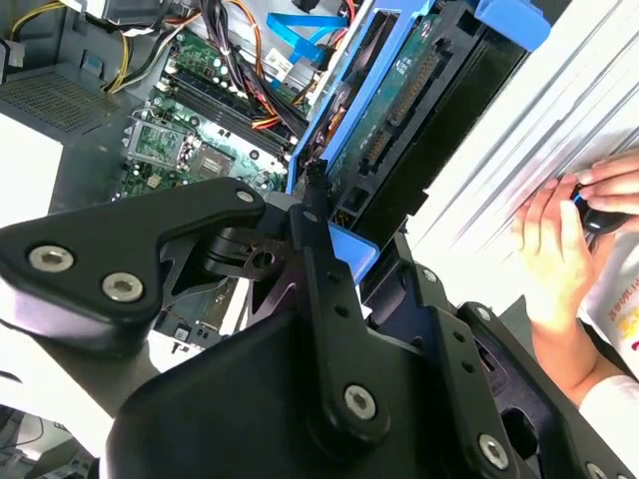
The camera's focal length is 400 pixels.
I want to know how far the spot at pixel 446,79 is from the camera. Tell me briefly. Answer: Approximately 105 mm.
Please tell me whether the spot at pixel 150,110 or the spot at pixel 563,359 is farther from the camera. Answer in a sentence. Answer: That would be the spot at pixel 563,359.
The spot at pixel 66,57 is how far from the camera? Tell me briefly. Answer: About 422 mm from the camera.
